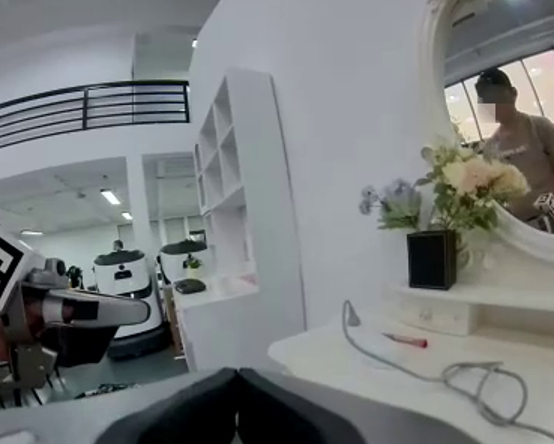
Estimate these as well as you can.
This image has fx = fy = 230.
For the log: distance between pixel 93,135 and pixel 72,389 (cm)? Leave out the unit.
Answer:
313.2
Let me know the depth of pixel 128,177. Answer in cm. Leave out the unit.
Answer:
267.5
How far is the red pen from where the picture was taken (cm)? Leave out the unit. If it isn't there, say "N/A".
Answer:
41.2
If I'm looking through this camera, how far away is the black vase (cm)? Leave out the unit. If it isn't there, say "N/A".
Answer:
44.7
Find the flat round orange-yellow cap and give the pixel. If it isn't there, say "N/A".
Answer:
N/A
